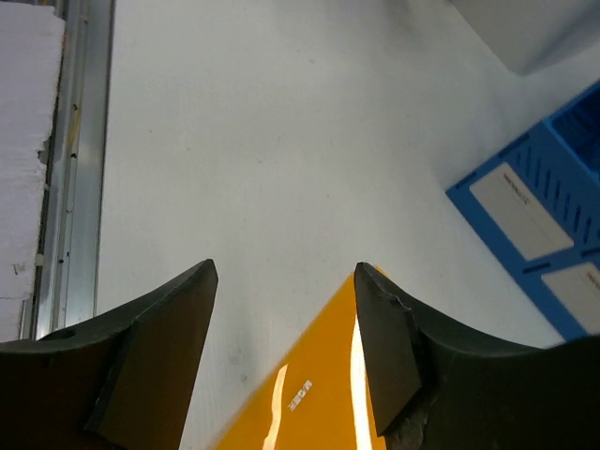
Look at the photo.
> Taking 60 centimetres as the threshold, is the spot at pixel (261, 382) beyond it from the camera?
no
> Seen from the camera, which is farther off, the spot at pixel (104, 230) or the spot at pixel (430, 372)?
the spot at pixel (104, 230)
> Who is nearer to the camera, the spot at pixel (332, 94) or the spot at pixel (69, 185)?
the spot at pixel (69, 185)
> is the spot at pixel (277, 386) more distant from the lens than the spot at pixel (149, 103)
no
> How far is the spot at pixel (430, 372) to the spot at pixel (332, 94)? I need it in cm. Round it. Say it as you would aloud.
thirty-seven centimetres
